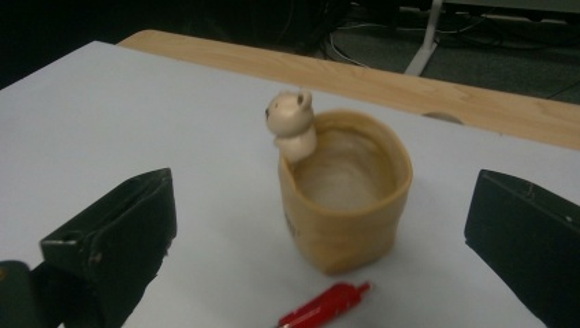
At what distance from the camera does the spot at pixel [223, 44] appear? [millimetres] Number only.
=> 489
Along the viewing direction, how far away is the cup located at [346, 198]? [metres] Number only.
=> 0.227
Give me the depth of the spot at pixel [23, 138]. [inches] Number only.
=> 13.2
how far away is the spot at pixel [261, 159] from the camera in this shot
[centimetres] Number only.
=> 27.6
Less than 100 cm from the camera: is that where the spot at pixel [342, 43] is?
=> Nope.
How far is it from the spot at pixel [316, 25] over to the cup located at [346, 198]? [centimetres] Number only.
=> 172.7
